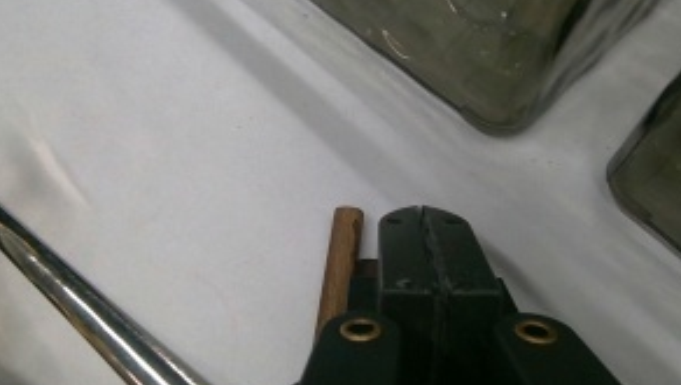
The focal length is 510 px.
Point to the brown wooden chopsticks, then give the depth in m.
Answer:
(339,264), 0.103 m

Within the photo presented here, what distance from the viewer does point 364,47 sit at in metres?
0.142

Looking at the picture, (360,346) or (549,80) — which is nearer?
(360,346)

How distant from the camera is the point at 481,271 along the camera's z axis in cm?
7.5

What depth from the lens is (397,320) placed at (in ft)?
0.235

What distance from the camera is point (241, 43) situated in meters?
0.147

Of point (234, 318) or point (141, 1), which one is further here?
point (141, 1)

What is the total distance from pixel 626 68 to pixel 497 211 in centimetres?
5.6

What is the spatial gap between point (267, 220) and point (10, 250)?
6.1 centimetres

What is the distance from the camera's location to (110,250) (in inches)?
4.76

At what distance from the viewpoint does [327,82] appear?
0.453 ft

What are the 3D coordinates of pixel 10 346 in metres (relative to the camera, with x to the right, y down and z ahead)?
(-0.072, 0.034, 0.113)

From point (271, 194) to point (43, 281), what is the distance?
55 millimetres

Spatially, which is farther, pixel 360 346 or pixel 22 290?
pixel 22 290

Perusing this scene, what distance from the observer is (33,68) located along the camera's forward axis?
150 millimetres

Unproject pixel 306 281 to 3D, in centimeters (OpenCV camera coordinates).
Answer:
(-0.7, 2.0, 11.2)

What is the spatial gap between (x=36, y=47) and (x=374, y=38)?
10.0 cm

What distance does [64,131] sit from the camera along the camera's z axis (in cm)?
13.9
